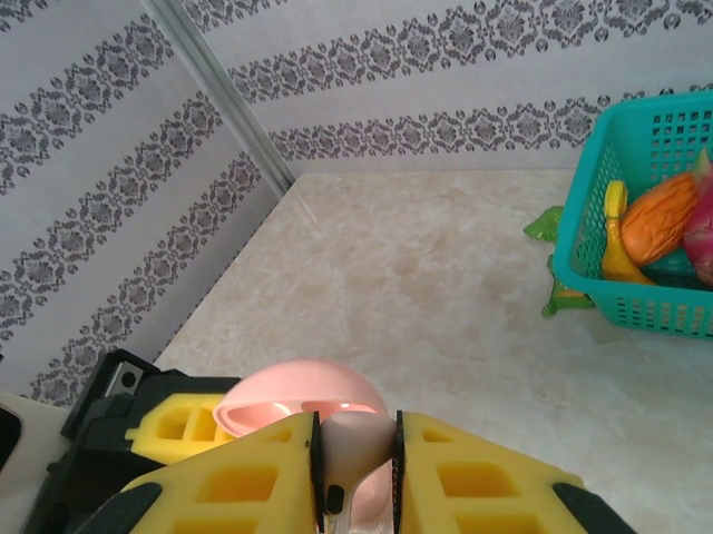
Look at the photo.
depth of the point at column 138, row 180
Somewhere near 0.708 m.
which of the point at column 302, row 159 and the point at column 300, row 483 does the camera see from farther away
My answer is the point at column 302, row 159.
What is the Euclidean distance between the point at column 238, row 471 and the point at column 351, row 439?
~0.023 m
